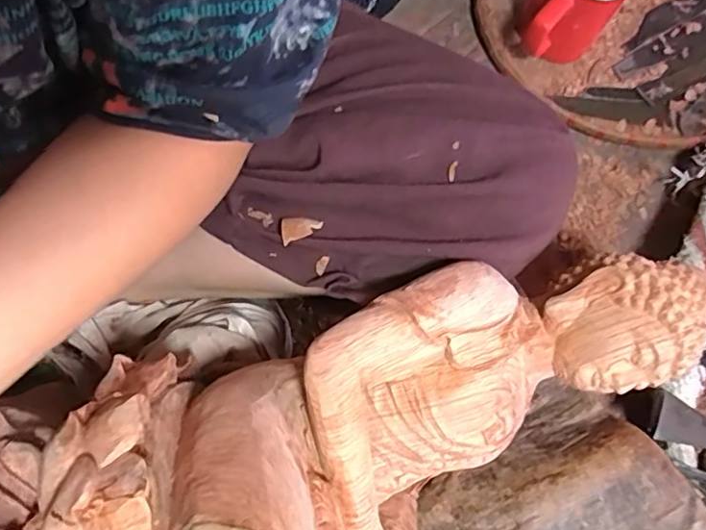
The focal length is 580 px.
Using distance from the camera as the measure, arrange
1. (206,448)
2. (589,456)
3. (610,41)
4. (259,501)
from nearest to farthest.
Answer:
(259,501) → (206,448) → (589,456) → (610,41)

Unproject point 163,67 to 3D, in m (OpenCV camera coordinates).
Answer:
(-0.078, -0.081, 0.234)

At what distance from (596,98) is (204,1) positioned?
0.42 meters

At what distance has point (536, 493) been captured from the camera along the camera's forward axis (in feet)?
1.12

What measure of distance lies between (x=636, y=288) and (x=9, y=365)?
282mm

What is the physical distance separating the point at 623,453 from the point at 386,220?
0.644 ft

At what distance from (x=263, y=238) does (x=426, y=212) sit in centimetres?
9.5

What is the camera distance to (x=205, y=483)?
21.4cm

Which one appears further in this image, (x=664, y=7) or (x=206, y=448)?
(x=664, y=7)

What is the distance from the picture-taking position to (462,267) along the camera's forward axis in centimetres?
28.4

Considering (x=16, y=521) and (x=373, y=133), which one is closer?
(x=16, y=521)

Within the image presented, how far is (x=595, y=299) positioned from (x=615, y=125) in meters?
0.27

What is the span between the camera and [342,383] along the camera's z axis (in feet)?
0.85

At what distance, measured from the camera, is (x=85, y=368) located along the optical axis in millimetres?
402

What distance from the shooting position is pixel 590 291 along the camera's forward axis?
30.5 cm

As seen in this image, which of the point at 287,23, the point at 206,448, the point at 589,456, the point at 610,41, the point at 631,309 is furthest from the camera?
the point at 610,41

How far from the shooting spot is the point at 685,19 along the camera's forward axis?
1.787 ft

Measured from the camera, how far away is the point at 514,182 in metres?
0.28

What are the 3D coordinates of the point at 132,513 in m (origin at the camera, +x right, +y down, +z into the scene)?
(-0.073, 0.082, 0.194)

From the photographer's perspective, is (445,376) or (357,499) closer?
(357,499)

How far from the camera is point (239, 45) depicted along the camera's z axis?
22.4 cm

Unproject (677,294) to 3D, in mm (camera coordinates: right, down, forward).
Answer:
(164, 15, 295)

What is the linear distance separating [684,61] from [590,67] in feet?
0.29
